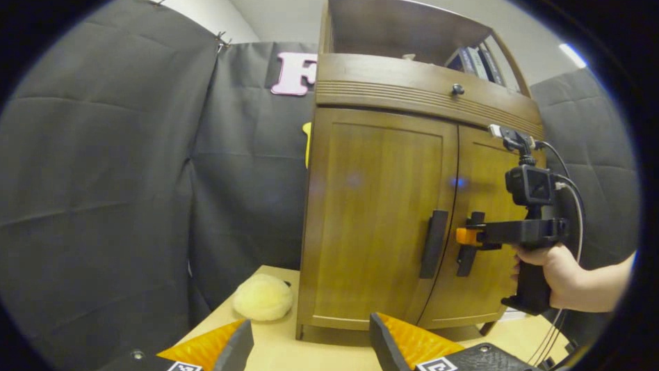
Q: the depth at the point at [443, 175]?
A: Somewhere near 43.6 centimetres.
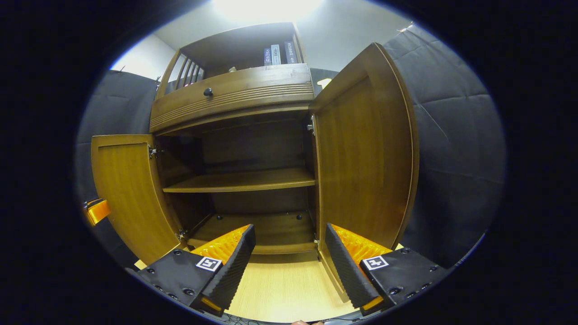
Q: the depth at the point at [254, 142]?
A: Somewhere near 70.0 centimetres.
